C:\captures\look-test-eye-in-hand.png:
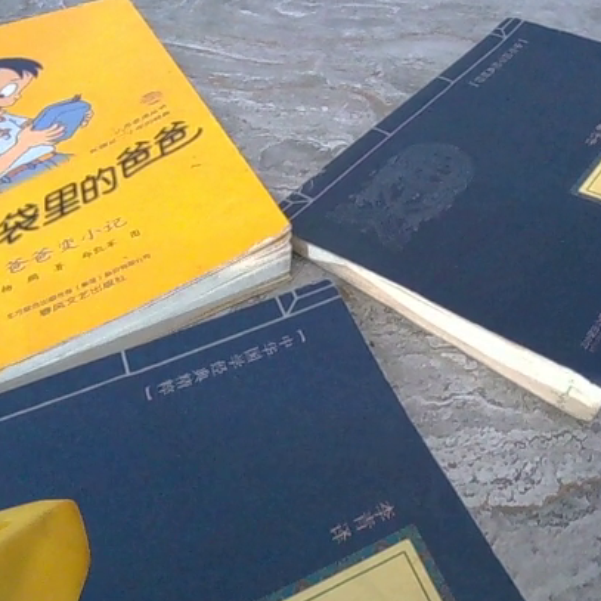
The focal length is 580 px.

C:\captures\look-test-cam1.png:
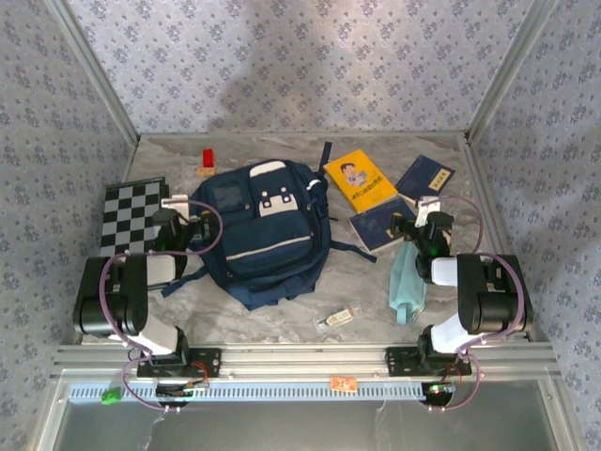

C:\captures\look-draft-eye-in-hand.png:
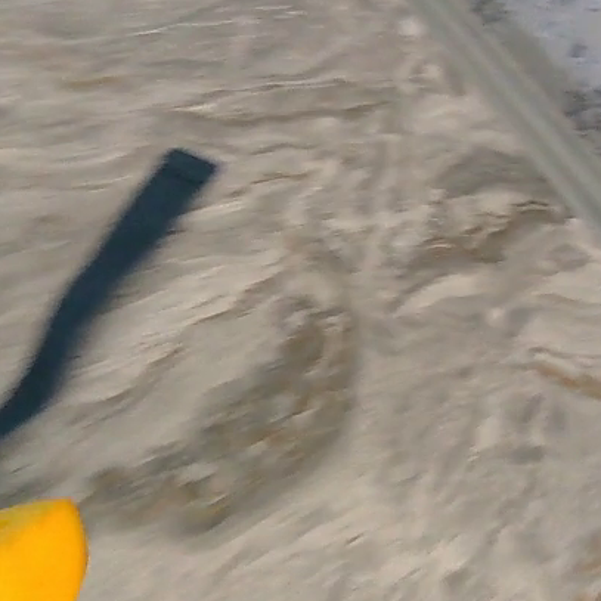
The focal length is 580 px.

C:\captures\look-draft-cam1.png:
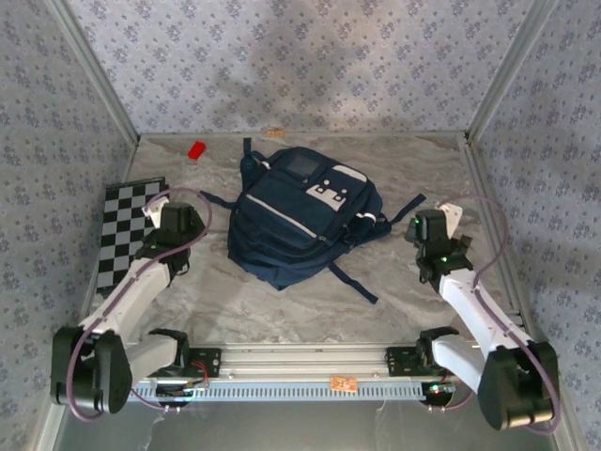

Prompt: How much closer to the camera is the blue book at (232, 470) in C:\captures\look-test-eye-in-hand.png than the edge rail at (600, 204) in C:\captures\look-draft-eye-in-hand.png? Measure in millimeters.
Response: 159 mm

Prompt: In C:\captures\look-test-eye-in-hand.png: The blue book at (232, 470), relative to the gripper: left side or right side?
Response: left

